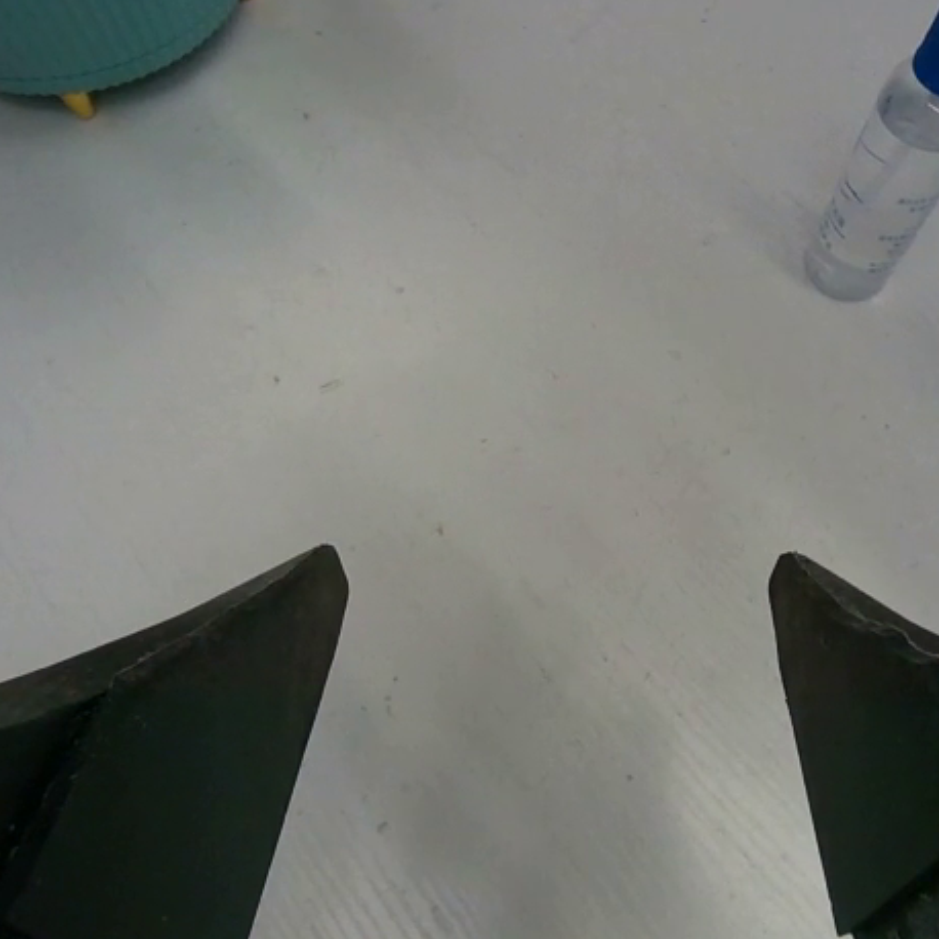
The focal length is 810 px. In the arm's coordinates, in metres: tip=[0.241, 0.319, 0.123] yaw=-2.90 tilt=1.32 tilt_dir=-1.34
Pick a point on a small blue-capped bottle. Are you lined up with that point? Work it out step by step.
Small blue-capped bottle: pixel (931, 107)
Where the gripper would land, going straight down: (556, 684)
Offset right in the picture: about 0.103 m
Offset up in the picture: about 0.142 m
Picture right, in the arm's axes = (cos(yaw), sin(yaw)) = (cos(-2.90), sin(-2.90)) = (-0.971, -0.239)
Picture up, in the arm's axes = (-sin(yaw), cos(yaw)) = (0.239, -0.971)
Move = offset right * picture right + offset up * picture up = 0.103 * (-0.971, -0.239) + 0.142 * (0.239, -0.971) = (-0.066, -0.162) m
Goal = tip + move = (0.241, 0.319) + (-0.066, -0.162) = (0.175, 0.157) m
Distance to move = sqrt((-0.066)^2 + (-0.162)^2) = 0.175 m
Lined up (within 0.02 m)? 0.175 >= 0.02, so no
